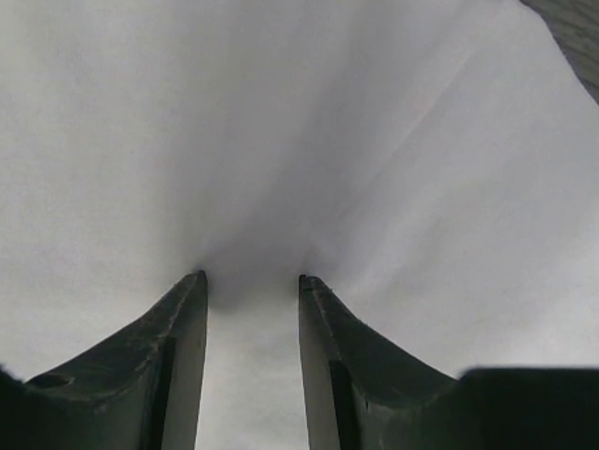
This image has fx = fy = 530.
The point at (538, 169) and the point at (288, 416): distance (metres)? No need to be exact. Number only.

0.11

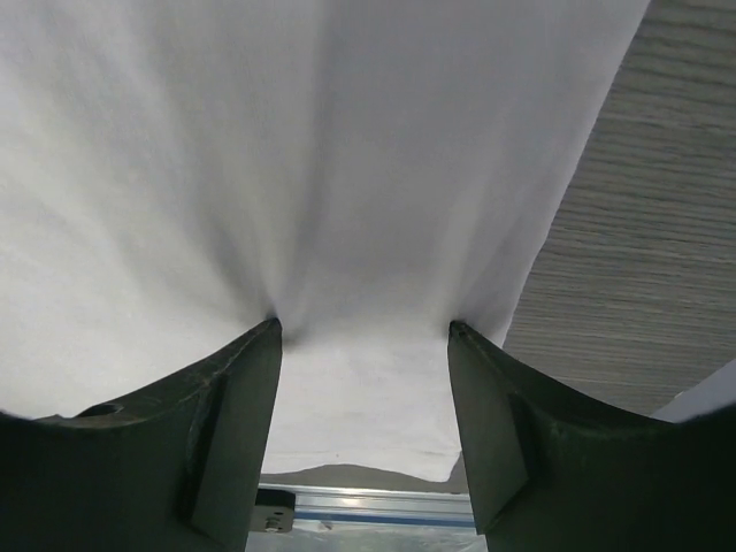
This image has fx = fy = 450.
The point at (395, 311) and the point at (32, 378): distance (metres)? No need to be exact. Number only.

0.15

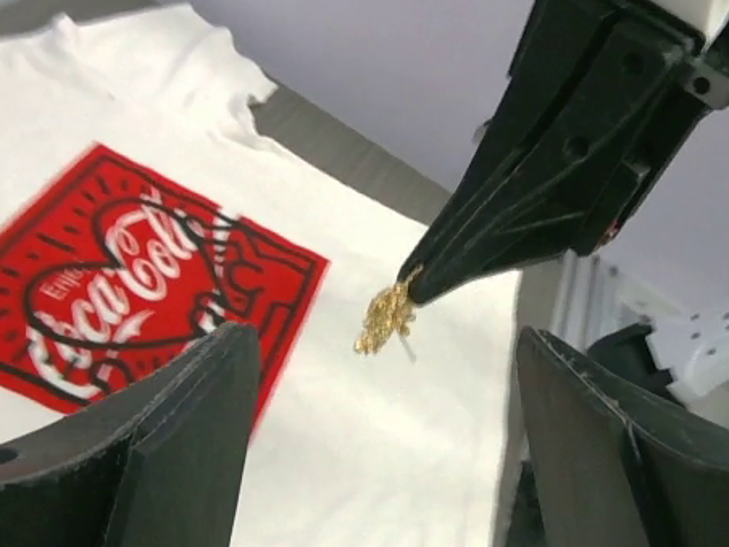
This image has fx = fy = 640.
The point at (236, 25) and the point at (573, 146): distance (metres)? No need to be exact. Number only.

0.71

